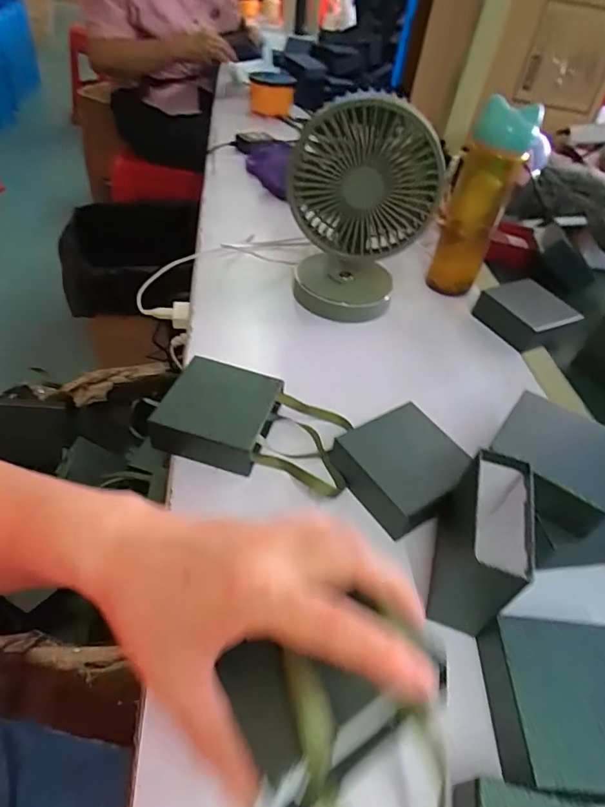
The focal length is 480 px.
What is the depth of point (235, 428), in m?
0.395
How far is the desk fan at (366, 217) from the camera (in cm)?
55.4
